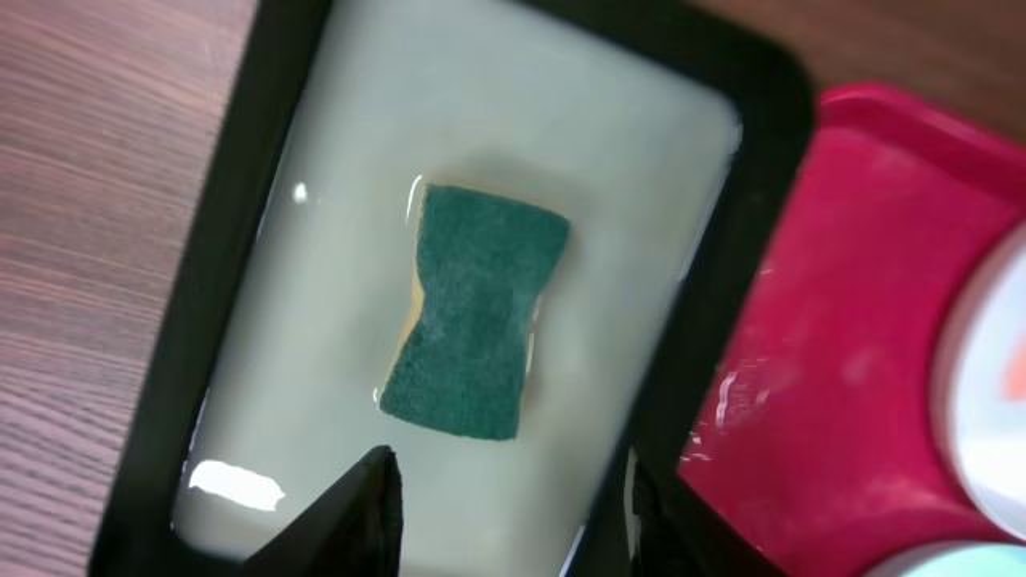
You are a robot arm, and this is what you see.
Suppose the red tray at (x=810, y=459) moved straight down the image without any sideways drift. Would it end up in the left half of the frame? no
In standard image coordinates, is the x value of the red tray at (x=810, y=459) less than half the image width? no
